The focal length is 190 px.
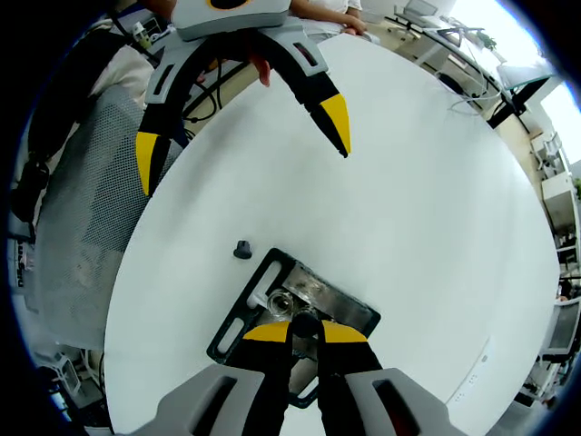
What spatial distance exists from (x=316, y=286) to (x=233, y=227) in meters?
0.108

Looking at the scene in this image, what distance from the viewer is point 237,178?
20.6 centimetres

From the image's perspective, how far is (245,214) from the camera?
0.655 ft

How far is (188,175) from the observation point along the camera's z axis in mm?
208

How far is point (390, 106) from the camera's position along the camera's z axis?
22.9 centimetres

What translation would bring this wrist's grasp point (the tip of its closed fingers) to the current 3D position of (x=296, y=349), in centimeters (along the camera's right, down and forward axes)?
(-0.7, 3.6, 1.3)

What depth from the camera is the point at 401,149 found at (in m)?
0.215

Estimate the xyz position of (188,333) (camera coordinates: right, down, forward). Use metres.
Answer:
(-0.132, 0.122, 0.178)

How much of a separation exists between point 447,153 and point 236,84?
154.3cm

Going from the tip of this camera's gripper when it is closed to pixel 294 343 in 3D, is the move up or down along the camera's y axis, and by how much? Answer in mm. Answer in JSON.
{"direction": "down", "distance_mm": 30}

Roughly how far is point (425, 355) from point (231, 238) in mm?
284

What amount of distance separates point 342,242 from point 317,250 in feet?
0.090

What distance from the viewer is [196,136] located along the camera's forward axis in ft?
0.714

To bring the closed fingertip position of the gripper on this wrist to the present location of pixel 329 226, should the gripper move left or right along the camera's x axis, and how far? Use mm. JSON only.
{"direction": "right", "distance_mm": 28}

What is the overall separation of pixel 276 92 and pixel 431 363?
1.470 feet

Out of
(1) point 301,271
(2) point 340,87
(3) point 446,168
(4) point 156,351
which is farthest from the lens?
(2) point 340,87

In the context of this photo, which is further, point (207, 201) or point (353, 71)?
point (353, 71)

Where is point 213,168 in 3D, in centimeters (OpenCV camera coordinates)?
(-10.4, -7.7, 20.9)

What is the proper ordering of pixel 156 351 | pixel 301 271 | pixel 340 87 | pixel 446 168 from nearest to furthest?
pixel 301 271 → pixel 156 351 → pixel 446 168 → pixel 340 87

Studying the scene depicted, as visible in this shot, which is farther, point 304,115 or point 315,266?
point 304,115

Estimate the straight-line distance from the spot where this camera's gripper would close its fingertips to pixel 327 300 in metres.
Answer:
0.027

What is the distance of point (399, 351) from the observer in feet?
0.574

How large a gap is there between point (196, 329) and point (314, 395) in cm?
15.7

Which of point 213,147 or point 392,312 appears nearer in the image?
point 392,312

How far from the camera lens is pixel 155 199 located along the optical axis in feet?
0.668

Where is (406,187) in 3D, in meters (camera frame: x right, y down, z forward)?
(0.131, -0.054, 0.206)

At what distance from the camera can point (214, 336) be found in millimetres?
175
